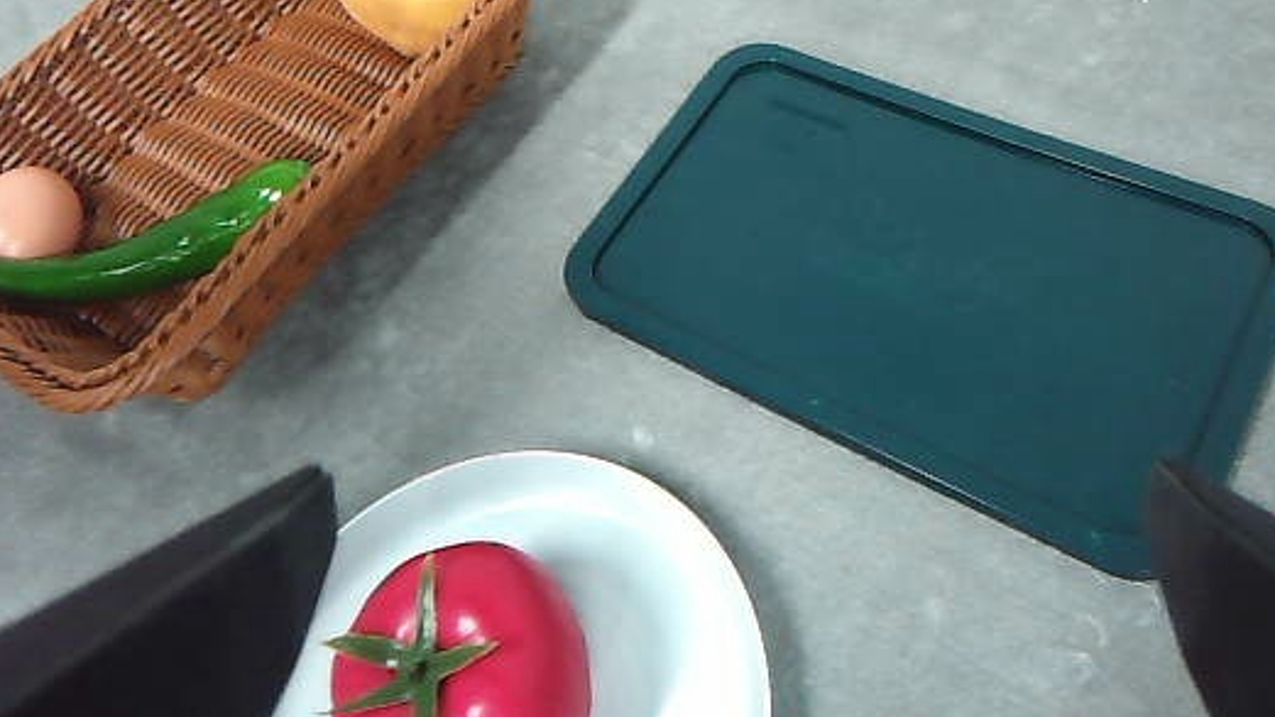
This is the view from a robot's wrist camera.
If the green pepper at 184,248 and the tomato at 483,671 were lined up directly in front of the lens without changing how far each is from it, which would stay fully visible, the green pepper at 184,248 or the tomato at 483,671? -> The tomato
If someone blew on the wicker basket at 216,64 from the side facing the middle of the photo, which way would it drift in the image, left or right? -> Left
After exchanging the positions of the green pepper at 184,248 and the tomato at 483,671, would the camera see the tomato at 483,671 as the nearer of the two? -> No
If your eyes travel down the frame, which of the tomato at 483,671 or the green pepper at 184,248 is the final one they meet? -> The tomato
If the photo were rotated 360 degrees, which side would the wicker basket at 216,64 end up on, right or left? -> Left
